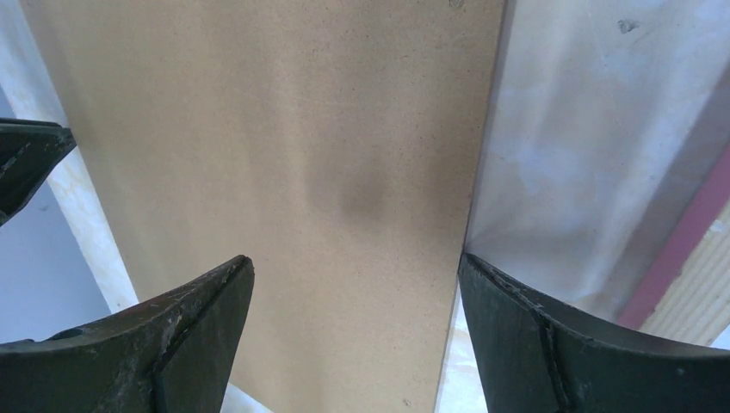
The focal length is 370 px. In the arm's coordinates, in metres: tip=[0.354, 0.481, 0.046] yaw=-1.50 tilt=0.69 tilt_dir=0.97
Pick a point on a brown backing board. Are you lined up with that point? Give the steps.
Brown backing board: pixel (277, 118)
Going straight down, the gripper lands at: (382, 237)
Gap right in the image ~ -0.054 m
Gap up in the image ~ 0.046 m
Image right, in the arm's axes = (cos(yaw), sin(yaw)) = (cos(-1.50), sin(-1.50)) = (0.071, -0.997)
Image up, in the arm's axes = (-sin(yaw), cos(yaw)) = (0.997, 0.071)
Move = gap right * image right + gap up * image up = -0.054 * (0.071, -0.997) + 0.046 * (0.997, 0.071) = (0.042, 0.057) m
Target = tip + move = (0.354, 0.481) + (0.042, 0.057) = (0.396, 0.538) m
Length of the move = sqrt(0.042**2 + 0.057**2) = 0.071 m
Lined up (within 0.02 m)? 0.071 >= 0.02, so no
